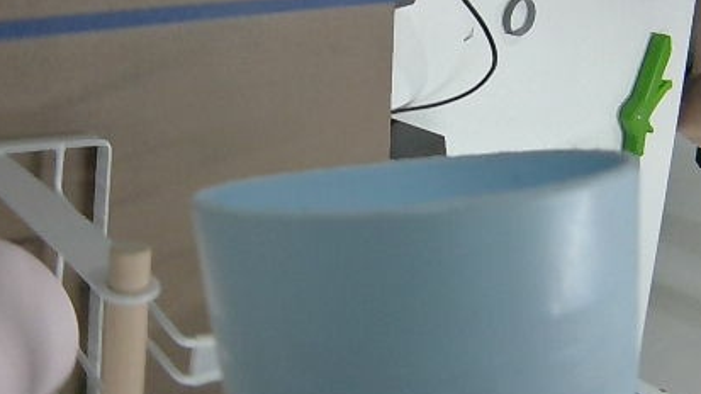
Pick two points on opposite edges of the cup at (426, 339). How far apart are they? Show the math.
Real size ≈ 5.5 cm
Opposite edges: (218, 339), (635, 339)
Size in the image = 635 - 218 = 417 px
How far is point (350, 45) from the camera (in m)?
0.536
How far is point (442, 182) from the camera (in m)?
0.149
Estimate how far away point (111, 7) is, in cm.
41.4
